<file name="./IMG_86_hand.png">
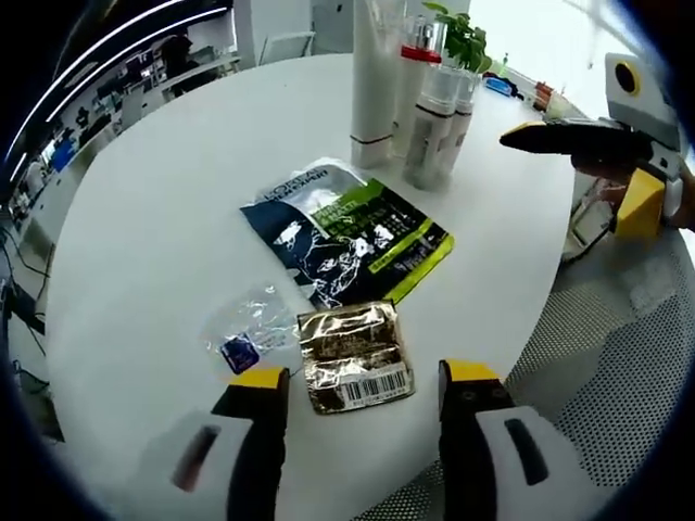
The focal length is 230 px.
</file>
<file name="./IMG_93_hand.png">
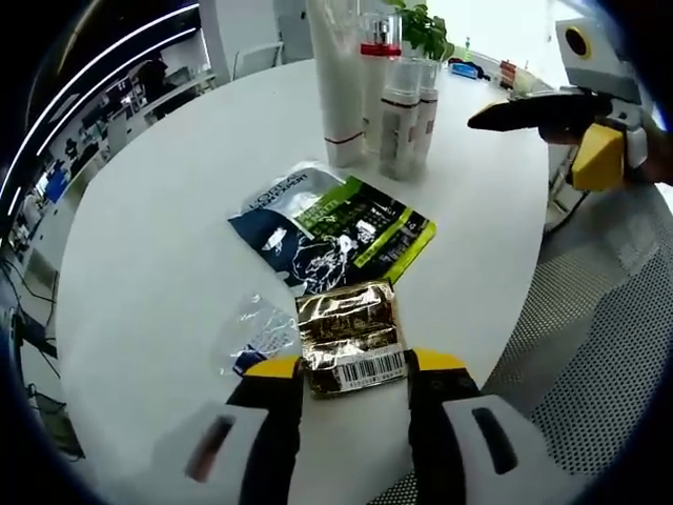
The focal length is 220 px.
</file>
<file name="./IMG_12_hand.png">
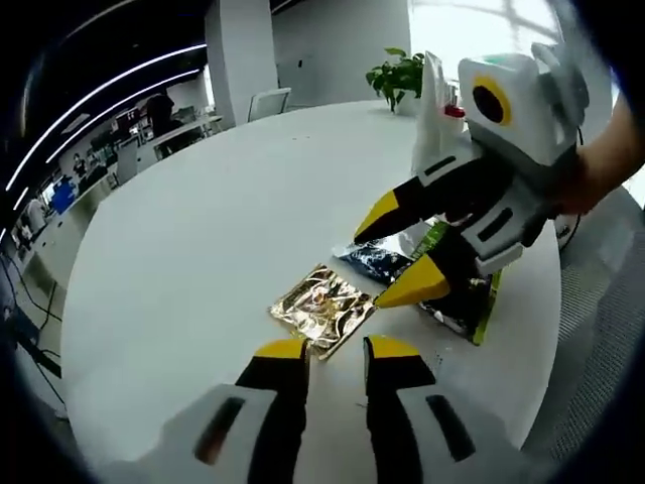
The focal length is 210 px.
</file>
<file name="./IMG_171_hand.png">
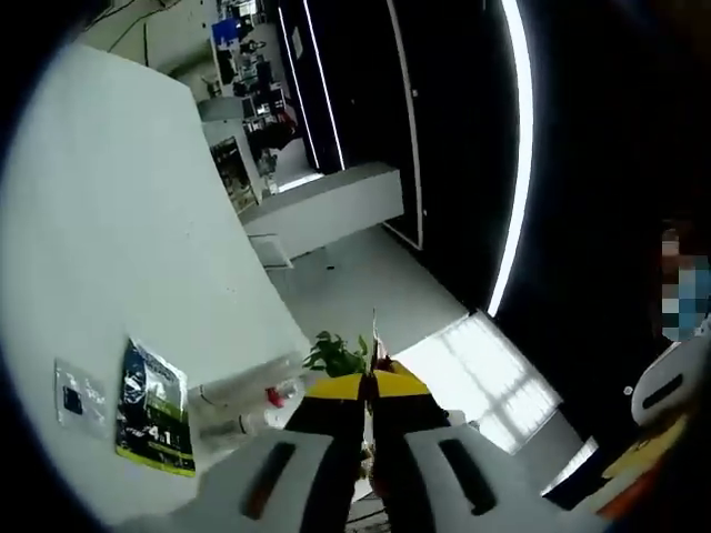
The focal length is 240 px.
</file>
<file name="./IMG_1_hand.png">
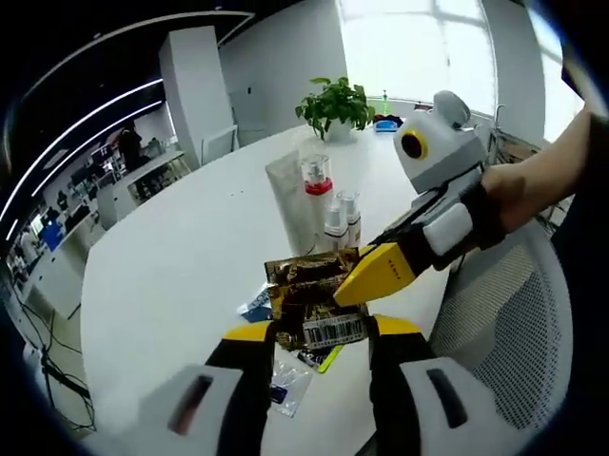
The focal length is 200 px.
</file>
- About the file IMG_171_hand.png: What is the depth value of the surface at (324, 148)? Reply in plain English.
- 5129 millimeters or so.
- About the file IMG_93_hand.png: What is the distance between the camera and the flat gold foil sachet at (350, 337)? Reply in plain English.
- Roughly 119 millimeters from the viewpoint.
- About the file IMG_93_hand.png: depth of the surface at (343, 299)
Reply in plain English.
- Looks like 131 millimeters.
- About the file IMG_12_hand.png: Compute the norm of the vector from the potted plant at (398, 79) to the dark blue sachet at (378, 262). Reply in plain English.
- About 890 millimeters apart.
